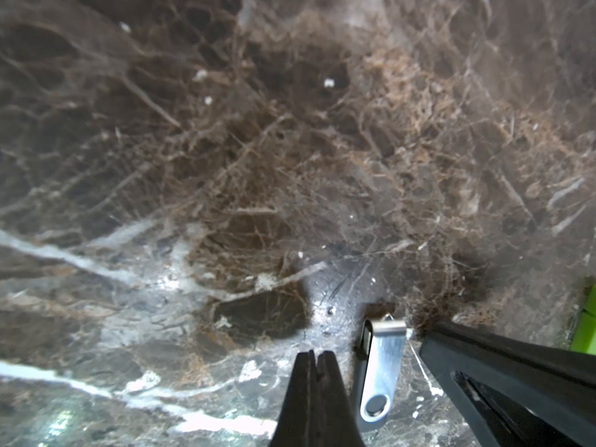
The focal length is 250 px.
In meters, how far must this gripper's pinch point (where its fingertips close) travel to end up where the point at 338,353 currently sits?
0.024

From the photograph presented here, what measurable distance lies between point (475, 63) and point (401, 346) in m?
0.111

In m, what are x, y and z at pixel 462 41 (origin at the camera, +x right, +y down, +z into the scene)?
(0.061, -0.062, 0.088)

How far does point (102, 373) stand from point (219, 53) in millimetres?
110

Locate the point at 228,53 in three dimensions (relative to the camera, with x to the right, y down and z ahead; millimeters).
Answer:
(-20, -48, 76)

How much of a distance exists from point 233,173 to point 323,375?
68mm

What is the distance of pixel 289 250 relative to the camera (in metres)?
0.096

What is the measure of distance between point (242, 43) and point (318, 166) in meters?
0.042

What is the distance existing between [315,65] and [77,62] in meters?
0.066

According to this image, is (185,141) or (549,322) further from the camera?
(549,322)

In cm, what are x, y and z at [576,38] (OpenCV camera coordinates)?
(11.6, -7.2, 9.6)

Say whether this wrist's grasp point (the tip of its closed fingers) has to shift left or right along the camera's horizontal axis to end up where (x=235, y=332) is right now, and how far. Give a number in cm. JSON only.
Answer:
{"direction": "left", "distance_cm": 3.1}

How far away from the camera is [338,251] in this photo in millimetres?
100

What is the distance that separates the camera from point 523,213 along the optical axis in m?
0.115

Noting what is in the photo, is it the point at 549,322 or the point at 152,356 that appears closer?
the point at 152,356

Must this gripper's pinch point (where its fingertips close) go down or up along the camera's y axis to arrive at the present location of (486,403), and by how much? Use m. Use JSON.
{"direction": "down", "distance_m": 0.024}

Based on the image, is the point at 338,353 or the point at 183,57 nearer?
the point at 183,57

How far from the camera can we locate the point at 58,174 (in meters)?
0.076

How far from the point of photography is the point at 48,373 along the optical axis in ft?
0.299

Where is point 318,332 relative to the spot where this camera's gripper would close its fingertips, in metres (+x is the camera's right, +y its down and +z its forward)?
(0.003, -0.006, 0.014)

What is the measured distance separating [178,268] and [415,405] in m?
0.142

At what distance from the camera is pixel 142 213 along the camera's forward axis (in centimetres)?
8.3

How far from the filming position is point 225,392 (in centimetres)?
10.8

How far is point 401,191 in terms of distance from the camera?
0.099 m

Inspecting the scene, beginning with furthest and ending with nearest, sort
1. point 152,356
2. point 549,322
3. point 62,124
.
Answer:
point 549,322 > point 152,356 > point 62,124

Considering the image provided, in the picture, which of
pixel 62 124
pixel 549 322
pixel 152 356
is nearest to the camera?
pixel 62 124

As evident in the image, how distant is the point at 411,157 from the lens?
0.315 feet
